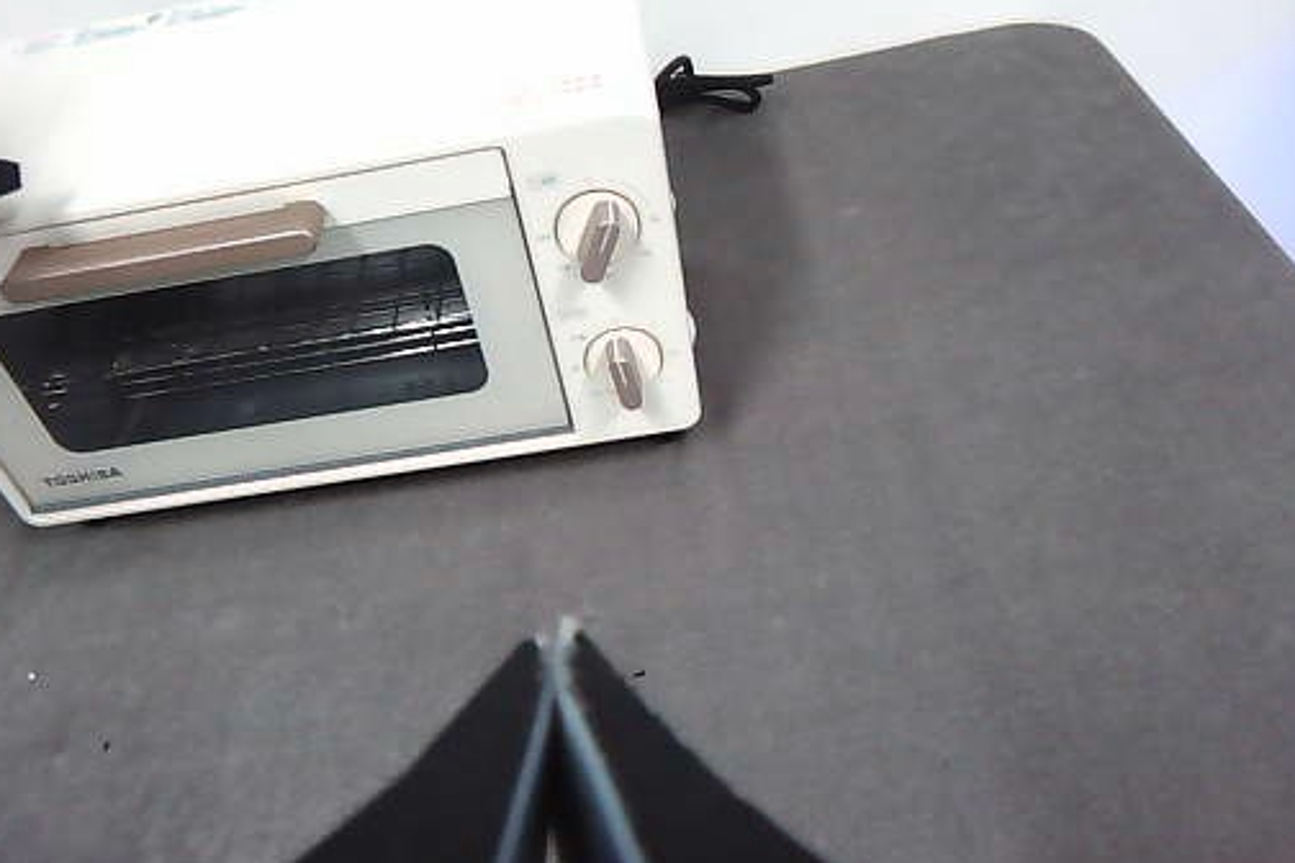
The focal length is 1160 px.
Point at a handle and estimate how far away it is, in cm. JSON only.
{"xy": [229, 245], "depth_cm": 46.8}
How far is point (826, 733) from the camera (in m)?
0.47
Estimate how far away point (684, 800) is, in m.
0.09
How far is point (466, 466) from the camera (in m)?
0.62
